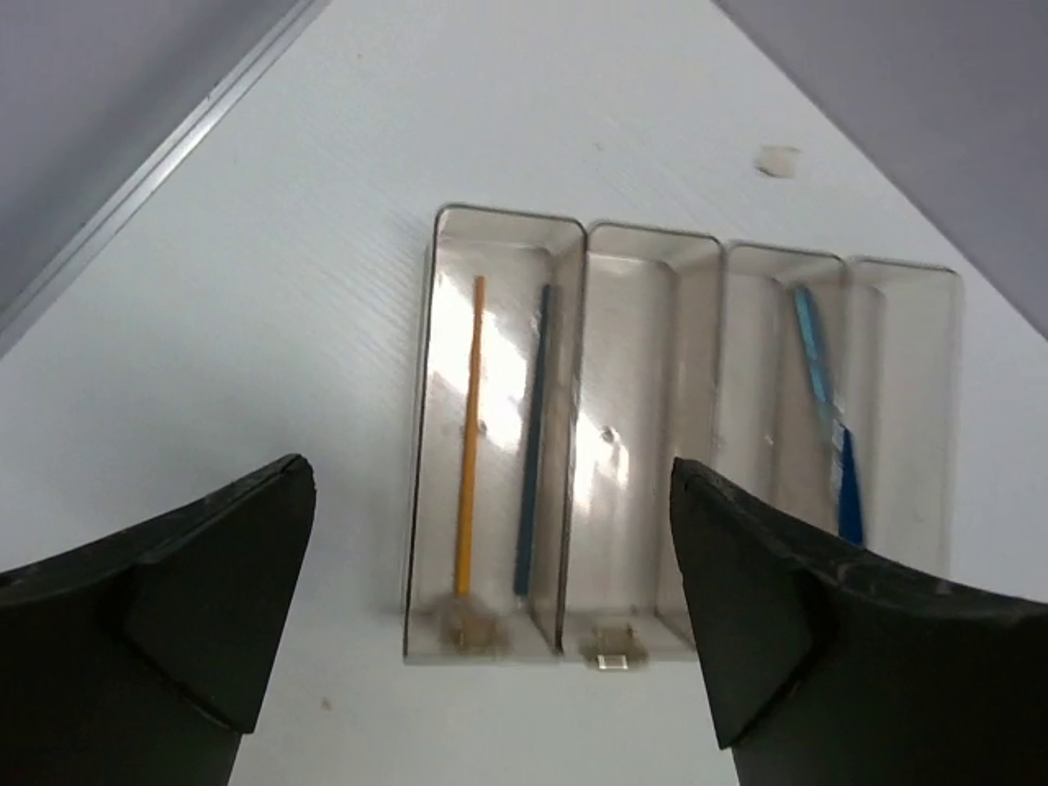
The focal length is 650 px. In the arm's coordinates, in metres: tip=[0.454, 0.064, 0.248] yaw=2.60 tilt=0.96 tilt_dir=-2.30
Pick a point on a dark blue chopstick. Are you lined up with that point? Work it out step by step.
Dark blue chopstick: pixel (536, 433)
Where the gripper would land, going straight down: (404, 446)
Gap right in the picture ≈ 0.078 m
Gap up in the picture ≈ 0.007 m
Picture right, in the arm's axes = (cos(yaw), sin(yaw)) = (cos(2.60), sin(2.60)) = (-0.857, 0.516)
Picture up, in the arm's axes = (-sin(yaw), cos(yaw)) = (-0.516, -0.857)
Move = gap right × picture right + gap up × picture up = 0.078 × (-0.857, 0.516) + 0.007 × (-0.516, -0.857) = (-0.070, 0.034) m
Target = tip + move = (0.454, 0.064) + (-0.070, 0.034) = (0.384, 0.098) m
Length of the move = √((-0.070)² + 0.034²) = 0.078 m
Lined up (within 0.02 m)? 0.078 ≥ 0.02, so no
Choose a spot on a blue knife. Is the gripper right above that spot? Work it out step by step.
Blue knife: pixel (822, 411)
Where the gripper would land, going straight down: (404, 446)
Gap right in the picture ≈ 0.274 m
Gap up in the picture ≈ 0.021 m
Picture right, in the arm's axes = (cos(yaw), sin(yaw)) = (cos(2.60), sin(2.60)) = (-0.857, 0.516)
Picture up, in the arm's axes = (-sin(yaw), cos(yaw)) = (-0.516, -0.857)
Move = gap right × picture right + gap up × picture up = 0.274 × (-0.857, 0.516) + 0.021 × (-0.516, -0.857) = (-0.246, 0.123) m
Target = tip + move = (0.454, 0.064) + (-0.246, 0.123) = (0.208, 0.187) m
Length of the move = √((-0.246)² + 0.123²) = 0.275 m
Lined up (within 0.02 m)? 0.275 ≥ 0.02, so no
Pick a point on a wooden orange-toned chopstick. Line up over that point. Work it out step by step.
Wooden orange-toned chopstick: pixel (472, 426)
Where the gripper would land, going straight down: (404, 446)
Gap right in the picture ≈ 0.039 m
Gap up in the picture ≈ 0.012 m
Picture right, in the arm's axes = (cos(yaw), sin(yaw)) = (cos(2.60), sin(2.60)) = (-0.857, 0.516)
Picture up, in the arm's axes = (-sin(yaw), cos(yaw)) = (-0.516, -0.857)
Move = gap right × picture right + gap up × picture up = 0.039 × (-0.857, 0.516) + 0.012 × (-0.516, -0.857) = (-0.040, 0.010) m
Target = tip + move = (0.454, 0.064) + (-0.040, 0.010) = (0.414, 0.074) m
Length of the move = √((-0.040)² + 0.010²) = 0.041 m
Lined up to begin with (within 0.02 m)? 0.041 ≥ 0.02, so no
